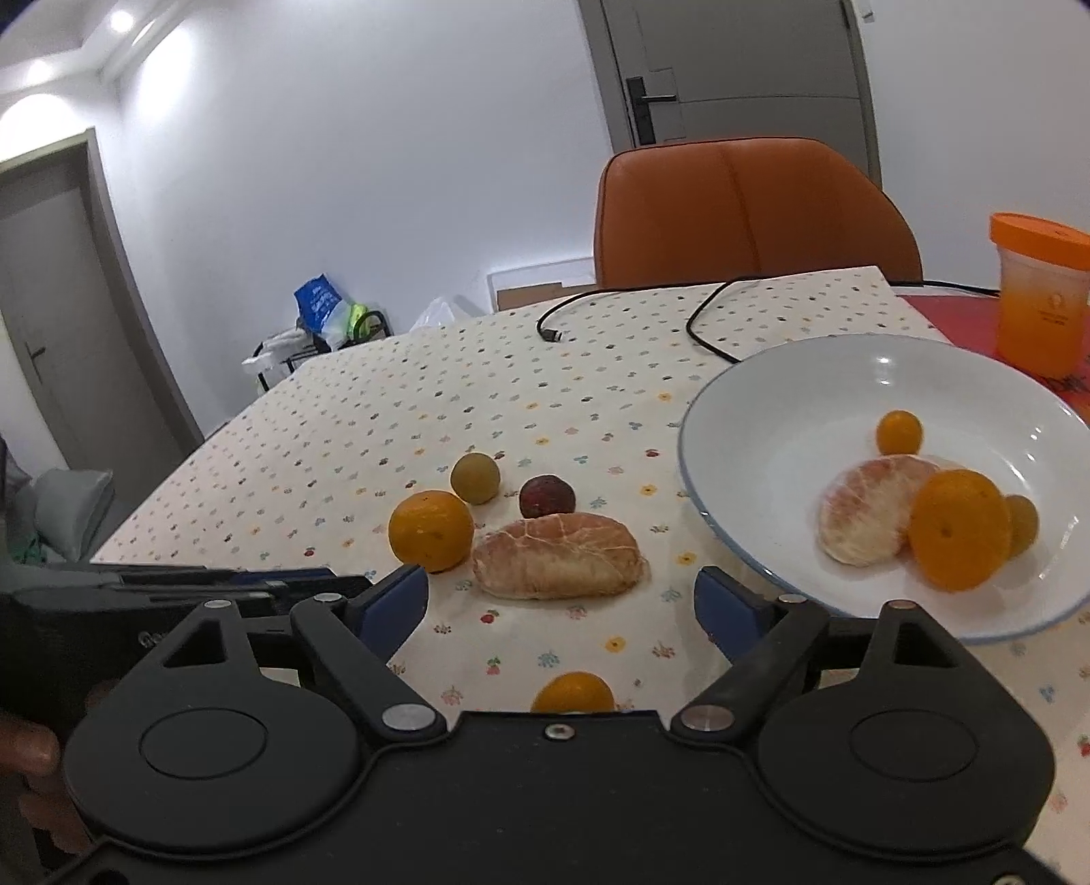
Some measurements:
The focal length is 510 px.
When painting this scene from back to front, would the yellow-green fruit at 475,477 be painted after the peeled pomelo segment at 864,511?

no

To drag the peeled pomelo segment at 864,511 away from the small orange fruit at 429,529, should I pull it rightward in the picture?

yes

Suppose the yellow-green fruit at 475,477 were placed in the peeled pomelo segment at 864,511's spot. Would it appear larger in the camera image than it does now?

yes

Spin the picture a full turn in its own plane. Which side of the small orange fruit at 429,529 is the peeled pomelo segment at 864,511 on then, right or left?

right

